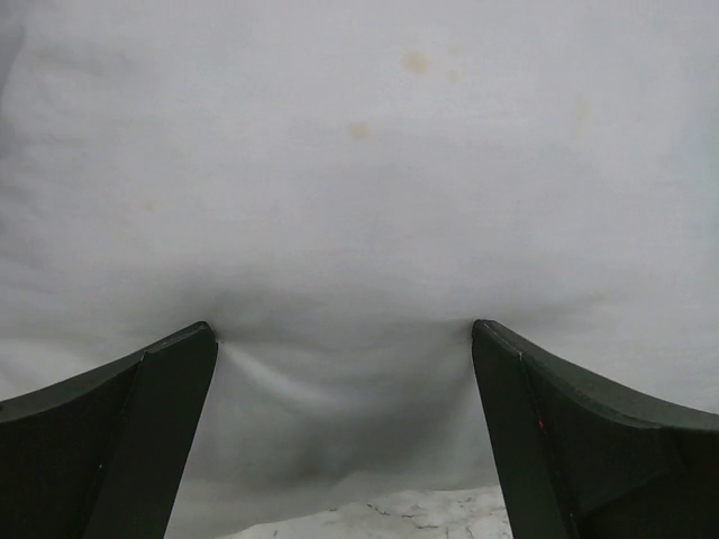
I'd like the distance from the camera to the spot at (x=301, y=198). 0.141 m
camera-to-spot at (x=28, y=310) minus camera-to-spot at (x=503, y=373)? 0.023 m
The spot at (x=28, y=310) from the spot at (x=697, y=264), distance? 0.228 m
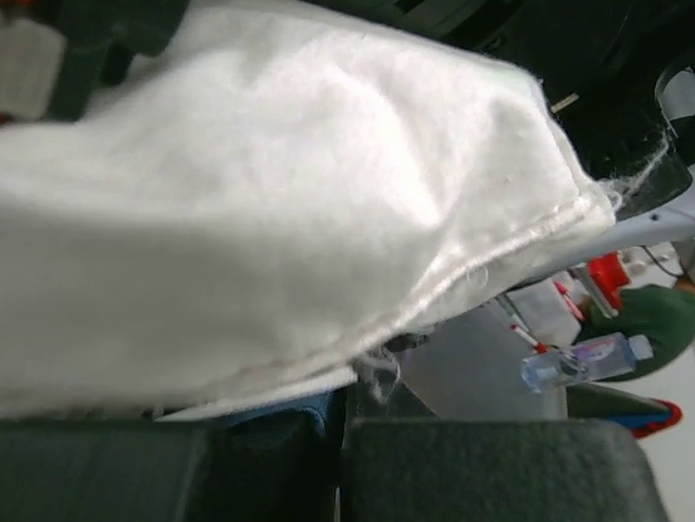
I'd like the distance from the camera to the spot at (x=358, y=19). 0.084 m
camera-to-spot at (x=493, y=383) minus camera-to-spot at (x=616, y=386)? -0.803 m
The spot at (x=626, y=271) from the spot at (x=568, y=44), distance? 1.298 m
